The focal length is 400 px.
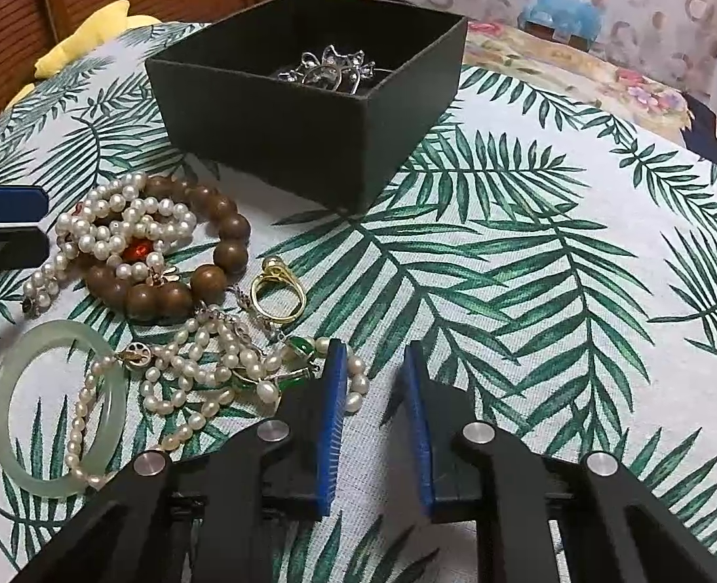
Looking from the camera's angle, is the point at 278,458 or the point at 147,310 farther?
the point at 147,310

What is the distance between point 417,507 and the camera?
106 millimetres

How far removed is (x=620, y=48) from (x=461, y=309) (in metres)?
2.011

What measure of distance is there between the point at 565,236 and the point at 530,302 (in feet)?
0.144

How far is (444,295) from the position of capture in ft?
0.486

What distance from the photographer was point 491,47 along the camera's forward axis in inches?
38.43

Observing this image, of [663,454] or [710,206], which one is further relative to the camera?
[710,206]

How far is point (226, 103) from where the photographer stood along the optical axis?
155 millimetres

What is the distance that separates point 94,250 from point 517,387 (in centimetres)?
16.6

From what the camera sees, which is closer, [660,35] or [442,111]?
[442,111]

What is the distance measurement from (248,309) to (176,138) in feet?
0.391

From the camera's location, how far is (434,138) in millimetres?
206

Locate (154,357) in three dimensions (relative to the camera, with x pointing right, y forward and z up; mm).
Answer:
(-74, 132, -25)

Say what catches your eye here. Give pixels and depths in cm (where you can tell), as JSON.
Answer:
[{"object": "brown wooden bead bracelet", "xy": [207, 259]}, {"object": "pale green bangle", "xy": [56, 410]}, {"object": "black open box", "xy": [312, 121], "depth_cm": 14.1}, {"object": "gold ring", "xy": [278, 295]}, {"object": "yellow plush toy", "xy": [88, 29], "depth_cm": 48.2}, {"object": "pearl strand", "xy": [115, 220]}]

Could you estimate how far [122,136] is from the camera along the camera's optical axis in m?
0.219

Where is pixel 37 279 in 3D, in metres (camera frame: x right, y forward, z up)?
(-0.145, 0.140, 0.001)

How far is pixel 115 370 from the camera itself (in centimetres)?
12.9

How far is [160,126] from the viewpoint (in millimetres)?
221
